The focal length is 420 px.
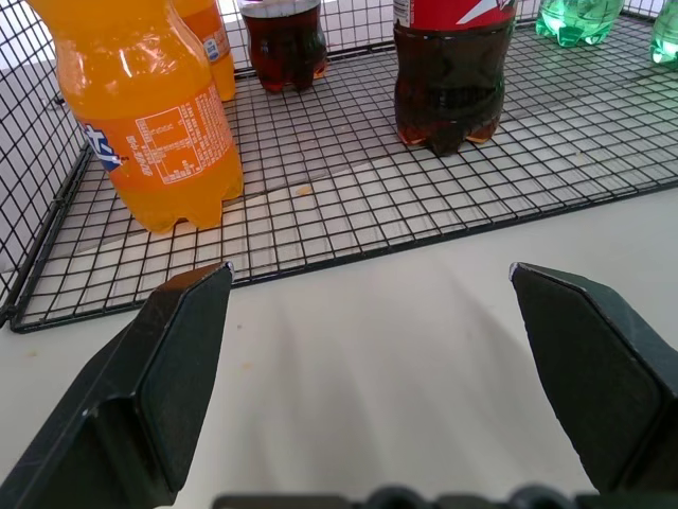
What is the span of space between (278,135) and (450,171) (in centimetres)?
12.4

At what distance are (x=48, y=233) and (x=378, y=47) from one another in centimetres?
31.4

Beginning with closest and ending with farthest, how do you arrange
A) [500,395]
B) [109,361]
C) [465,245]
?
1. [109,361]
2. [500,395]
3. [465,245]

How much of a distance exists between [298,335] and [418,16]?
16.1 cm

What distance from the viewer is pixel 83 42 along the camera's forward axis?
6.29 inches

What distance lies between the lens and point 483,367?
0.480ft

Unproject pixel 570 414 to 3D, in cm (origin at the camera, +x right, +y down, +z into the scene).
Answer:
(4.4, 3.0, 7.8)

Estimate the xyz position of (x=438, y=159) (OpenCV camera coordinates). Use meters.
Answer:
(0.059, -0.056, 0.246)

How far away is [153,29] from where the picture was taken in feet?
0.538

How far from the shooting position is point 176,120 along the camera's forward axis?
17.8 cm

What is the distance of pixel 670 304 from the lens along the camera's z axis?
15.6cm

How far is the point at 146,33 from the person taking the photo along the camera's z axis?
163 millimetres

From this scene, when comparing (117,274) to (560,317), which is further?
(117,274)

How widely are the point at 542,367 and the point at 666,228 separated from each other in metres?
0.147

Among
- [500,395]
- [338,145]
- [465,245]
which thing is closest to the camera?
[500,395]

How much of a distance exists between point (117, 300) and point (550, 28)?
0.390 meters

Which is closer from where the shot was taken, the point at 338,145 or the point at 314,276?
the point at 314,276

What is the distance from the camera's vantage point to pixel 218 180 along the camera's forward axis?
0.676ft

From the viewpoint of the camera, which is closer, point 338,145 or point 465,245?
point 465,245

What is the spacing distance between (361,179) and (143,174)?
0.372 ft

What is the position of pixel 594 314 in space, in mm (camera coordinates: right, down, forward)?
(44, 10, 72)

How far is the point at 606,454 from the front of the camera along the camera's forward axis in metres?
0.069

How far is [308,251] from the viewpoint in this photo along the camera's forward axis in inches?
7.85
